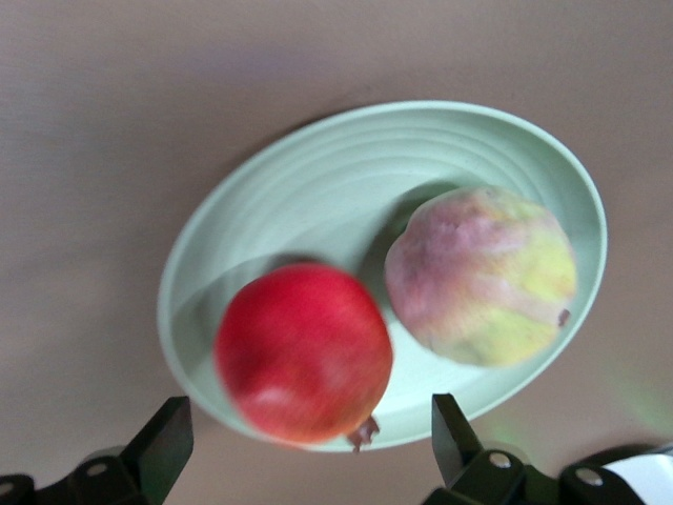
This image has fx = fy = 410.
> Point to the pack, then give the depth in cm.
This photo doesn't show any pack.
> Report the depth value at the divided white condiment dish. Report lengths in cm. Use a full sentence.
There isn't a divided white condiment dish in this view.
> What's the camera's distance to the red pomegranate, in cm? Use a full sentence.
From where the picture was taken, the red pomegranate is about 14.9 cm away.
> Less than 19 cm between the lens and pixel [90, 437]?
No
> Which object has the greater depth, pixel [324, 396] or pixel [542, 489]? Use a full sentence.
In terms of distance to the camera, between pixel [324, 396] and pixel [542, 489] the larger belongs to pixel [324, 396].
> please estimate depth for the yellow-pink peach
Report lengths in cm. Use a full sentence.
The estimated depth of the yellow-pink peach from the camera is 14.7 cm.
